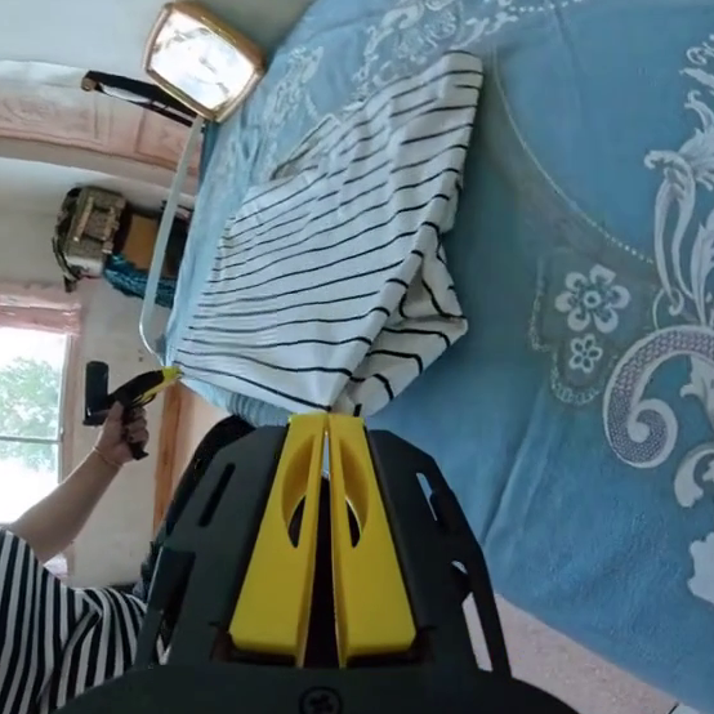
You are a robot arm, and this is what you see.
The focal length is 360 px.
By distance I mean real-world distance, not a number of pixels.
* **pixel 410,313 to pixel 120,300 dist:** 398.8 centimeters
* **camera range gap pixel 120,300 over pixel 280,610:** 327.2 centimeters
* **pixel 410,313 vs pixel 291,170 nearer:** pixel 410,313
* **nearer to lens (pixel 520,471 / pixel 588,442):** pixel 588,442
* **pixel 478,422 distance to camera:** 24.8 centimeters
